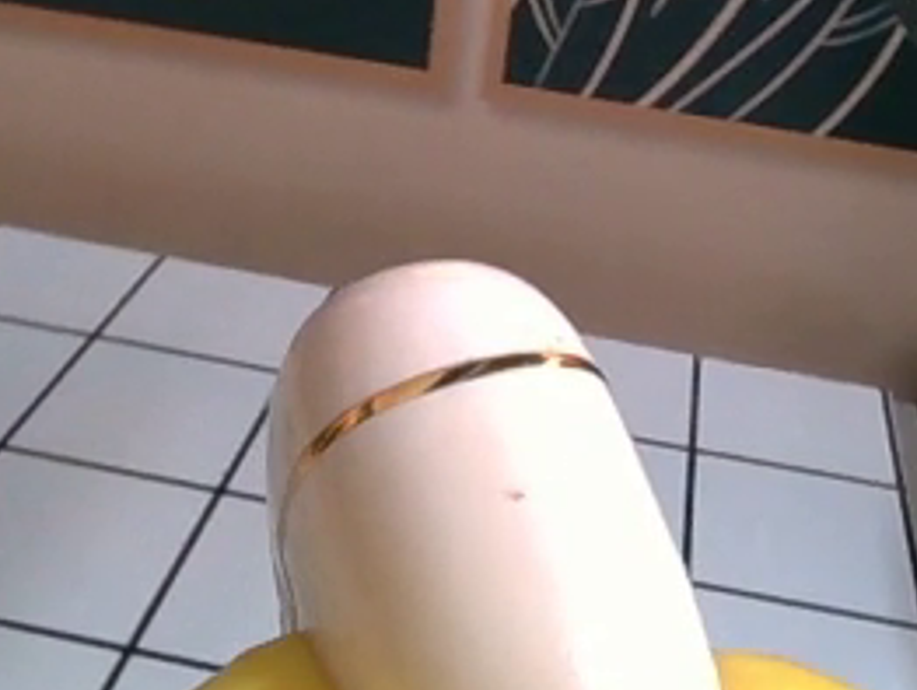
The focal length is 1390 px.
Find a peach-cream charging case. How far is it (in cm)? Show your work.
Location: (484, 579)
Endpoints: (328, 673), (679, 564)
Size in pixels = √((679 − 328)² + (673 − 564)²) = 368 px
Real size ≈ 2.1 cm
Depth = focal length × real size / size in pixels = 1390 × 2.1 / 368 = 7.9 cm
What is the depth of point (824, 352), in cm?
80.7
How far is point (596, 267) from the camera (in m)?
0.81
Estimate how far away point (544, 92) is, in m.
0.77
